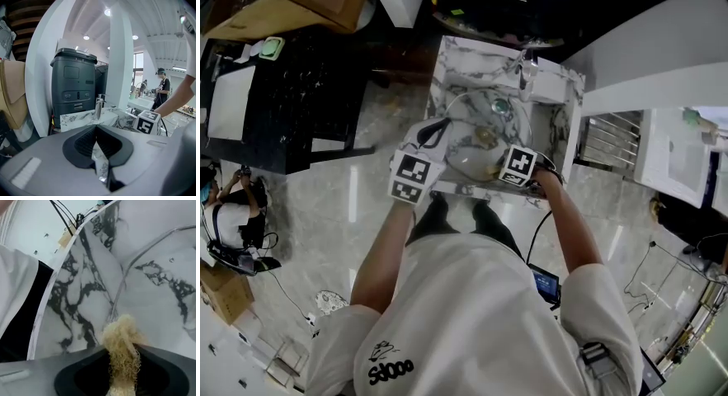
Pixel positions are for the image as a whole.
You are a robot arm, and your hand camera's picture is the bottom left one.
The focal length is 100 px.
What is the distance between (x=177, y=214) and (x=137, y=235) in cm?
9.0

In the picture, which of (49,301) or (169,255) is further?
(169,255)

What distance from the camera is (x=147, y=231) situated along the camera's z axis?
164mm

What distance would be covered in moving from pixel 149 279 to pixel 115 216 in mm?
150

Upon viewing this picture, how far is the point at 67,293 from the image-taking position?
0.123 metres

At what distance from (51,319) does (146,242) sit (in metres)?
0.220

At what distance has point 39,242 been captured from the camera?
333.0cm

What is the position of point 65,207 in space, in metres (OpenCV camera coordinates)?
(-1.061, -2.487, 2.390)

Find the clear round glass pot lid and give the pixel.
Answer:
(181, 289)

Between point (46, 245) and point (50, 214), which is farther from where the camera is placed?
point (46, 245)

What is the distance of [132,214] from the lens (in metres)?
0.144

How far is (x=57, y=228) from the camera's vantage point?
9.509ft

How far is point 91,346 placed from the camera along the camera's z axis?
12.8 cm

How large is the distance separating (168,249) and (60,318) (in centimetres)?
25.5

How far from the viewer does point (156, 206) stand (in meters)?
0.119

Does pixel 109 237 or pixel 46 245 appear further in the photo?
pixel 46 245

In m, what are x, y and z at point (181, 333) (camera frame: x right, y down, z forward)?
(0.134, 0.060, 0.127)

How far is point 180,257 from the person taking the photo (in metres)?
0.174
